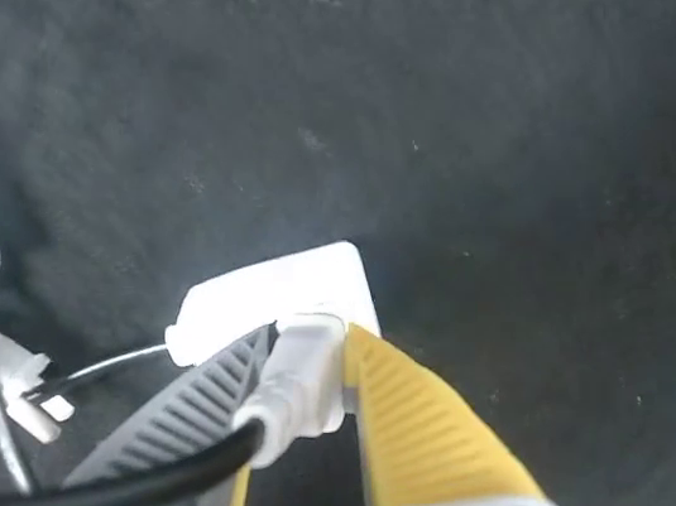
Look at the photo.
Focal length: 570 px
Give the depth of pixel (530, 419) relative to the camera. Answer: 18.1cm
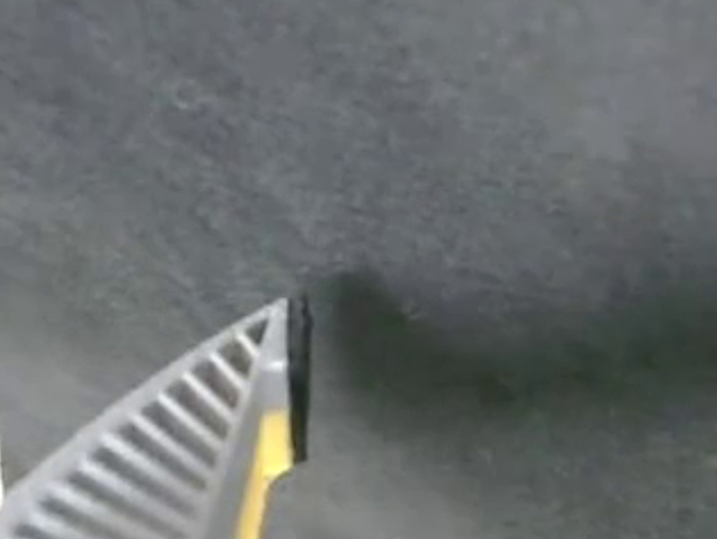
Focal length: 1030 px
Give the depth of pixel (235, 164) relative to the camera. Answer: 12.5cm
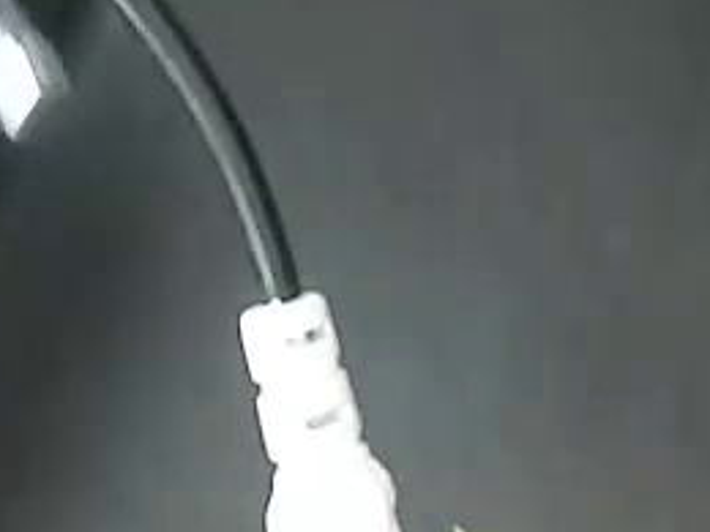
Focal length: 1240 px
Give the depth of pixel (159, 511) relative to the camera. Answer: 32.8cm
